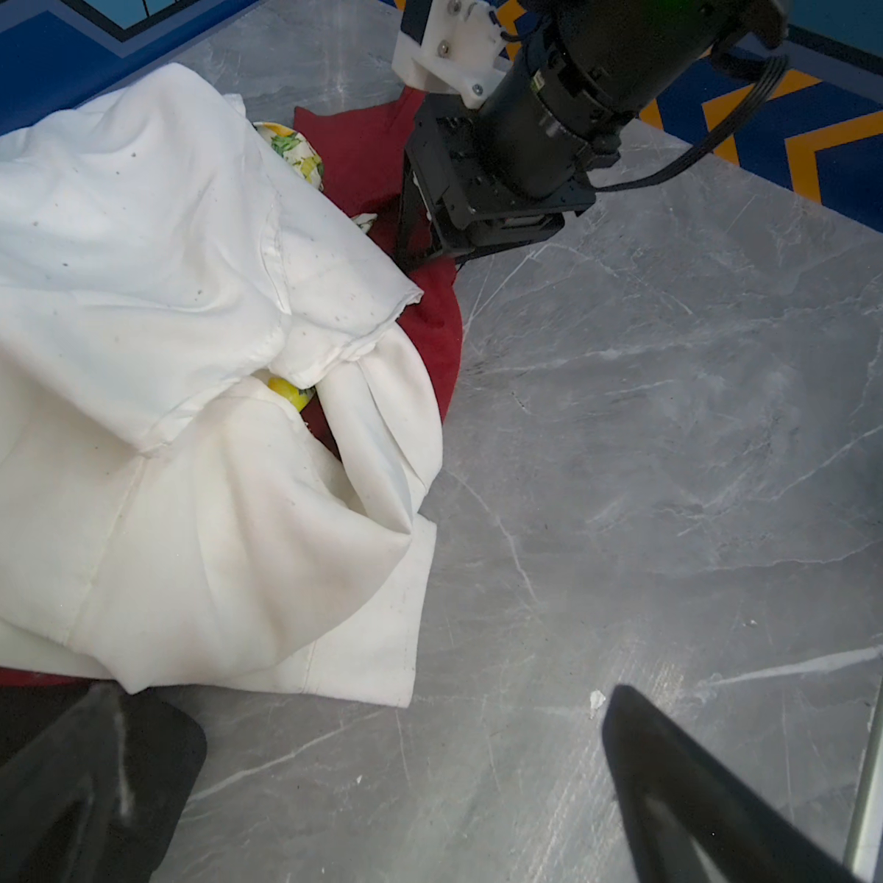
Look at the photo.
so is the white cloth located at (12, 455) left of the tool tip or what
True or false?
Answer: true
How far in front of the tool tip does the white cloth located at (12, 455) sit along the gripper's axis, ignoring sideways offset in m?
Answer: roughly 0.110 m
